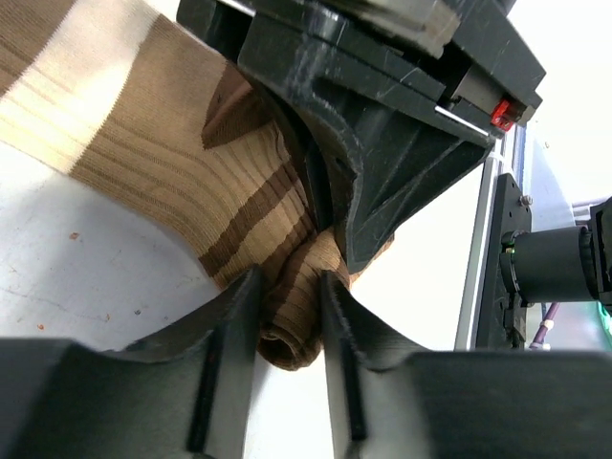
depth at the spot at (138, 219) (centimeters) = 13
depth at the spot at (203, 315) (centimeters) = 9
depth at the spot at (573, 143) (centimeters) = 54
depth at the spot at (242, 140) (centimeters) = 16
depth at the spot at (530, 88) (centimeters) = 11
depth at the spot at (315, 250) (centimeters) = 15
